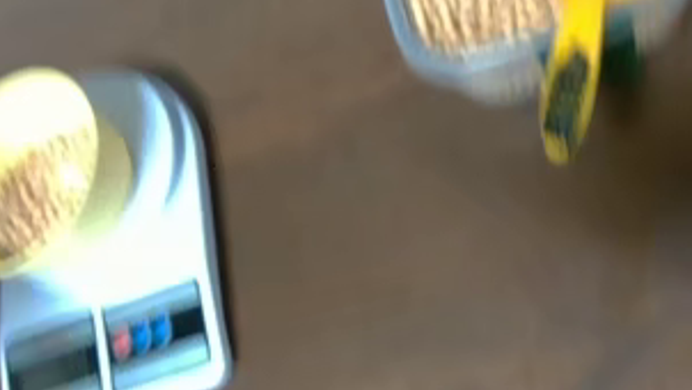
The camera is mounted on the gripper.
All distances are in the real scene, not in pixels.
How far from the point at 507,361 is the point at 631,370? Roughly 6.0 cm in a straight line.
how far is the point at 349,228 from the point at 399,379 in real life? About 9.2 cm, straight-line.
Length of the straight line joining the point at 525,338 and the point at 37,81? ~31.5 cm
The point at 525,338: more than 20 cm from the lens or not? Yes
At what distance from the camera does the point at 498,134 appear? 40.6 cm.
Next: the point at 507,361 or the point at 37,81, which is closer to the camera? The point at 507,361 is closer to the camera.
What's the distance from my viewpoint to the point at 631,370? Depth: 33.3 cm.
